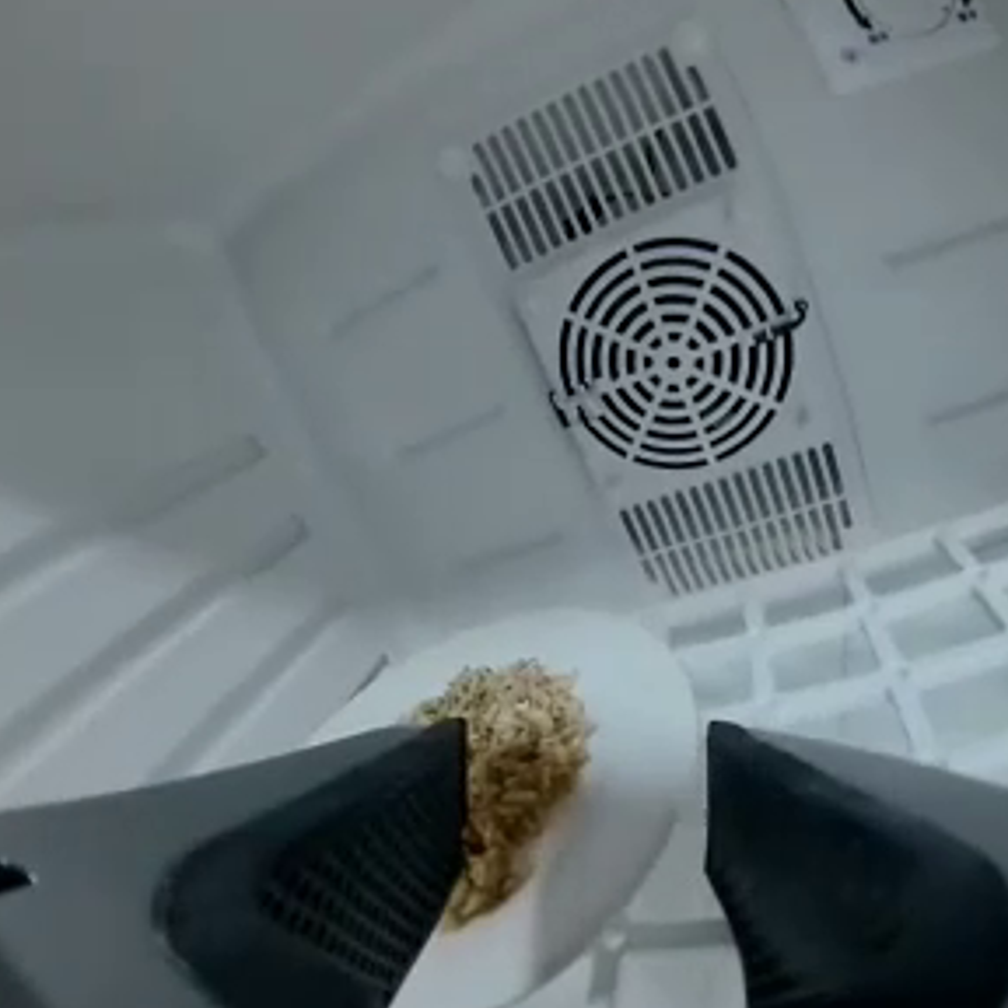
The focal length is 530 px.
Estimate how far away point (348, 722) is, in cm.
18.2
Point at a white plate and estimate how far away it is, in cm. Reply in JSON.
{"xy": [603, 841], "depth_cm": 10.9}
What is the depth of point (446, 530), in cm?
23.1
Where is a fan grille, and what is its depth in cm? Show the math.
Position in the image: (673, 337)
Opposite edges: (560, 335), (792, 371)
Apparent size = sqrt((792 - 560)^2 + (371 - 335)^2) = 235 px
True size ≈ 8.1 cm
Distance = focal length * true size / apparent size = 530 * 8.1 / 235 = 18.3 cm
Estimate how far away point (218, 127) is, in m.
0.136
